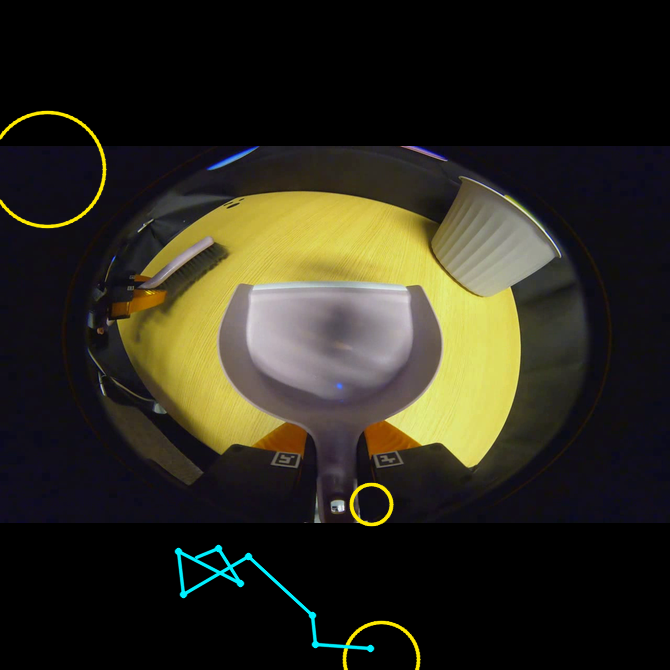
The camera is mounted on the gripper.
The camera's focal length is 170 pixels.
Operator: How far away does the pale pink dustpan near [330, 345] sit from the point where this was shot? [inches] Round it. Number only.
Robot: 7
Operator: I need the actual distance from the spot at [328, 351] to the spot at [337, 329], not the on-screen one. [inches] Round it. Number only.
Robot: 1
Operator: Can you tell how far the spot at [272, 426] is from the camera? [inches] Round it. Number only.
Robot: 6
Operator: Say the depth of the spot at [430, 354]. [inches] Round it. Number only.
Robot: 5
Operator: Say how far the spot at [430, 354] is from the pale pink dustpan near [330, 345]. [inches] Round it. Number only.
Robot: 4
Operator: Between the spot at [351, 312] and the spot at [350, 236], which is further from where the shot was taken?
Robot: spot at [350, 236]
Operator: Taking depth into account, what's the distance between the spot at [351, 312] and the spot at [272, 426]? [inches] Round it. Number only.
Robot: 7
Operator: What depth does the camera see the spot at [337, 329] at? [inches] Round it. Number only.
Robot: 7
